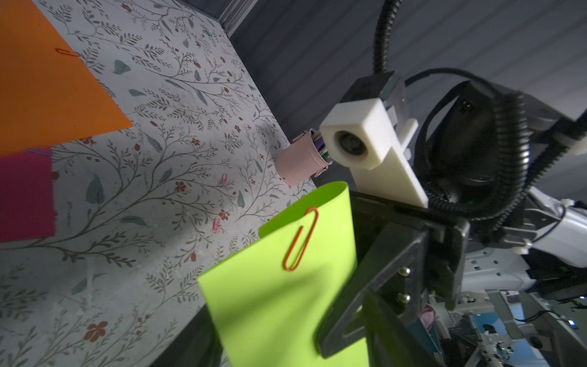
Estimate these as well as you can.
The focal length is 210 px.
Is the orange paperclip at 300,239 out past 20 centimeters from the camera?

No

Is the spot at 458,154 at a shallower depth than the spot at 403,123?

No

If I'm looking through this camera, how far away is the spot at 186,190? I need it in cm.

29.5 centimeters

